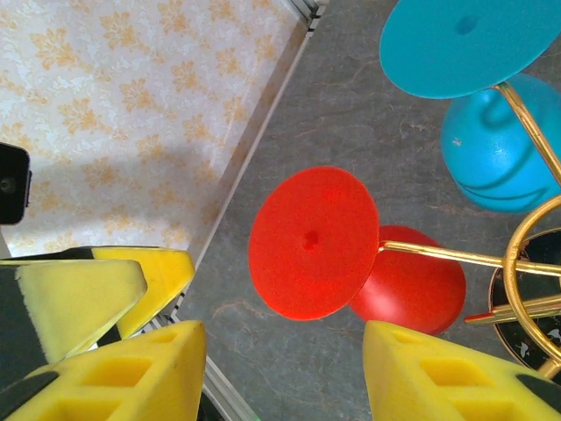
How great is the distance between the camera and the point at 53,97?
489 mm

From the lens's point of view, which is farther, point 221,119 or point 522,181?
point 221,119

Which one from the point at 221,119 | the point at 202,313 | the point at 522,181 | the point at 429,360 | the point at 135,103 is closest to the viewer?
the point at 429,360

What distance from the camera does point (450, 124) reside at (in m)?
0.22

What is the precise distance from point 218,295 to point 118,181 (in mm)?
269

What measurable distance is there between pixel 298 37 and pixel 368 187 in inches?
16.91

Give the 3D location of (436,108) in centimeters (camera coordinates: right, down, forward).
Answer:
(20.9, -13.7, 46.9)

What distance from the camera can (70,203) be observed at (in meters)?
0.56

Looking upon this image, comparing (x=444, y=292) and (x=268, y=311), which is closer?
(x=444, y=292)

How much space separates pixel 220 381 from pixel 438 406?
59.4cm

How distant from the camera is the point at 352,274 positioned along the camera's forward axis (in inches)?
5.74

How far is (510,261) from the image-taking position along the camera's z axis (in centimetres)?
12.6

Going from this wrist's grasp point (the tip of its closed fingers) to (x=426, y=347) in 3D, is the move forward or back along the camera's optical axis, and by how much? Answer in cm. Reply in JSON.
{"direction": "back", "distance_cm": 2.0}

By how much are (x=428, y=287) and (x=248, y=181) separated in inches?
18.80

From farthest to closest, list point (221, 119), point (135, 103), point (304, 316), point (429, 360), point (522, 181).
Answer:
point (221, 119) > point (135, 103) > point (522, 181) > point (304, 316) > point (429, 360)

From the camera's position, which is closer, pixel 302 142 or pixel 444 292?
pixel 444 292

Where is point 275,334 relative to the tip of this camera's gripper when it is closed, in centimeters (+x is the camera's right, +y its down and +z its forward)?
(-1.3, 16.1, 43.6)

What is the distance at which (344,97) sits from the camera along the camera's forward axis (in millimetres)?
573

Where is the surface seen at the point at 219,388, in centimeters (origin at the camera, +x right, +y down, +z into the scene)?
(-10.8, 30.2, 57.0)

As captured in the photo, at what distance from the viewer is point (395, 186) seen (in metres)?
0.47

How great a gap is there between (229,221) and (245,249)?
77mm

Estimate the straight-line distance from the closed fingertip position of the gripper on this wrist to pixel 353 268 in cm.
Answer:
6.2

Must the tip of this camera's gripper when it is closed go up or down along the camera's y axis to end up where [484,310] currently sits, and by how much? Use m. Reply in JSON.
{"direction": "down", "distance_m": 0.078}

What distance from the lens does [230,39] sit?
2.110ft

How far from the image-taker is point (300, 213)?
0.578 ft

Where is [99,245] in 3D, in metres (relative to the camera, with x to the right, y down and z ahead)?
(-0.332, 0.067, 0.612)

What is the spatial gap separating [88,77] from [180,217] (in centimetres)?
30.4
